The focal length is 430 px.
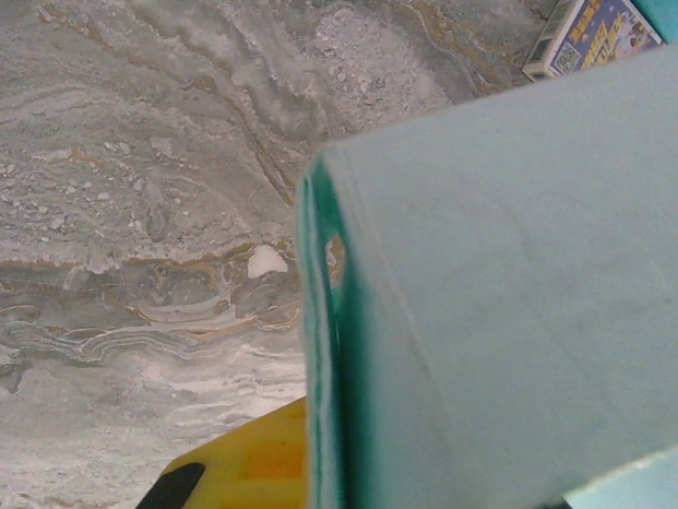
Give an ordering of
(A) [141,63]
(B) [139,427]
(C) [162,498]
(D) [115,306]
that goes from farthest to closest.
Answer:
(B) [139,427] → (D) [115,306] → (A) [141,63] → (C) [162,498]

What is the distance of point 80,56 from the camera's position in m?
0.175

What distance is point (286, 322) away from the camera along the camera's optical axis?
245mm

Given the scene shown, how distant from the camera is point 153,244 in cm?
20.7

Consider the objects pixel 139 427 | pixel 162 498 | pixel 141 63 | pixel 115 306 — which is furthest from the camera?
pixel 139 427

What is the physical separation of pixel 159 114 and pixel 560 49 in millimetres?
212

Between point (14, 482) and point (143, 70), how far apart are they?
21.5 cm

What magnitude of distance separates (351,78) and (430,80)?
0.153ft

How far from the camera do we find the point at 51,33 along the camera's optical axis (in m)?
0.170

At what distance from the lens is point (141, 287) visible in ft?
0.693

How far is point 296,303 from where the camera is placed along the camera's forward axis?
0.243 meters

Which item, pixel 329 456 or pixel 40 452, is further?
pixel 40 452

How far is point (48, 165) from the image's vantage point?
183 millimetres

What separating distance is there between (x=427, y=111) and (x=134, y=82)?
0.480 ft

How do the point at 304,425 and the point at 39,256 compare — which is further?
the point at 39,256

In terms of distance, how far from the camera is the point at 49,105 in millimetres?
176

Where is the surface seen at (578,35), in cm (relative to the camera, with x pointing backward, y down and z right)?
(-23.3, -12.1, 13.2)

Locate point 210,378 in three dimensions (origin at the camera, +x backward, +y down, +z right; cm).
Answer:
(-23.9, 6.9, -7.2)

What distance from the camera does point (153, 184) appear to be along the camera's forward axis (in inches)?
7.84

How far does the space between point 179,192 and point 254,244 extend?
0.045 metres

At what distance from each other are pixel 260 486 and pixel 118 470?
0.226 meters

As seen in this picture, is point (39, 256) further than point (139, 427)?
No

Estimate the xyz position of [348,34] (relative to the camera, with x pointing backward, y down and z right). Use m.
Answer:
(-0.209, -0.108, 0.005)
